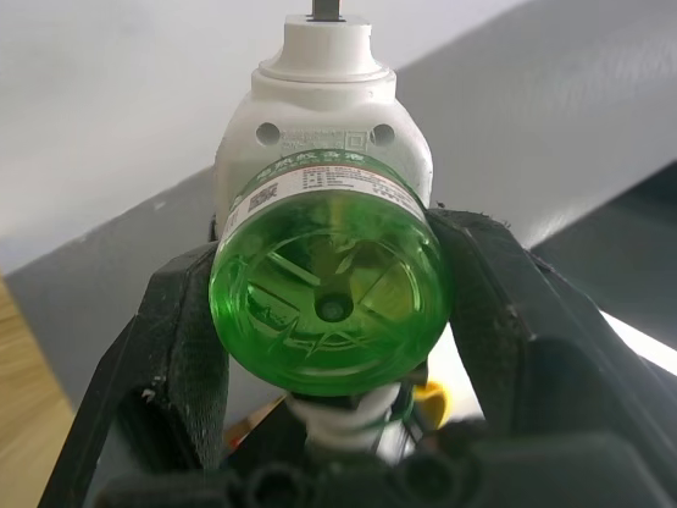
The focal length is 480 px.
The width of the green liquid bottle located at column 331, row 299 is 4 cm.
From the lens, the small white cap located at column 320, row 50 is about 10 cm away.
